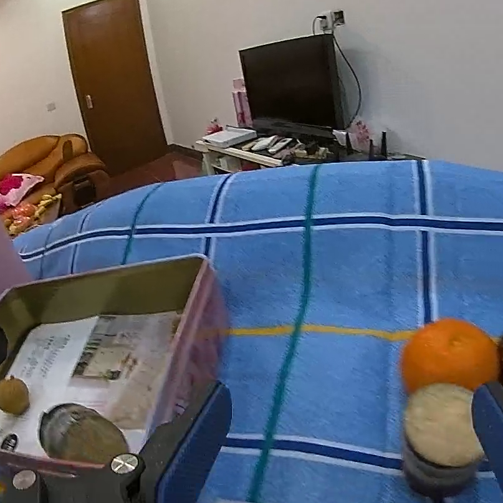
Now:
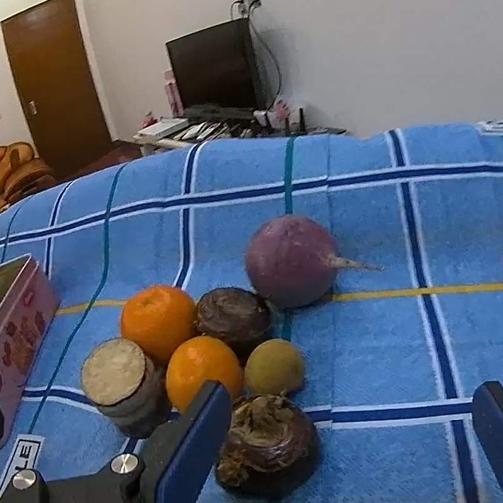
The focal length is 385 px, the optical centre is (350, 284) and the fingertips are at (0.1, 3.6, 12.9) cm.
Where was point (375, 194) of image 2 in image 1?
out of view
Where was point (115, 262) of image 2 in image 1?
[322, 279]
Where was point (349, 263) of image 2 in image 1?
out of view
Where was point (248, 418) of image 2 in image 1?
out of view
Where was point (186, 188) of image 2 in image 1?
[422, 209]
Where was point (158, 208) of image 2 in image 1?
[385, 225]
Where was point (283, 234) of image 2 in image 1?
out of view
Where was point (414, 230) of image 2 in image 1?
out of view
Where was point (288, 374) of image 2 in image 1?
out of view
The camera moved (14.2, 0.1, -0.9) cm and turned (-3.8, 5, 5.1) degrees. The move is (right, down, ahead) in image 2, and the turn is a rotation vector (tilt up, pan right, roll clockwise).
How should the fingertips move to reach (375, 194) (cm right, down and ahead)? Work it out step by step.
Match in image 1: out of view, so can't triangulate
Estimated depth ≈ 23.8 cm
Right of the camera = (x − centre x) × depth ÷ focal length = (375 − 350) × 23.8 ÷ 385 = 1.5 cm
Down from the camera = (y − centre y) × depth ÷ focal length = (194 − 284) × 23.8 ÷ 385 = -5.6 cm
Offset = (right, down, depth) − fingertips = (1.5, -5.6, 23.8) − (0.1, 3.6, 12.9) = (1.4, -9.2, 10.9) cm
Between the fingers? no
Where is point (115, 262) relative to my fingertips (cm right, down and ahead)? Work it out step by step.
Match in image 1: (322, 279)
Lens distortion: too large to triangulate
Estimated depth ≈ 25.9 cm
Right of the camera ≈ -18.3 cm
Down from the camera ≈ -1.7 cm
Offset = (right, down, depth) − fingertips = (-18.3, -1.7, 25.9) − (0.1, 3.6, 12.9) = (-18.4, -5.3, 13.0) cm
Between the fingers? no
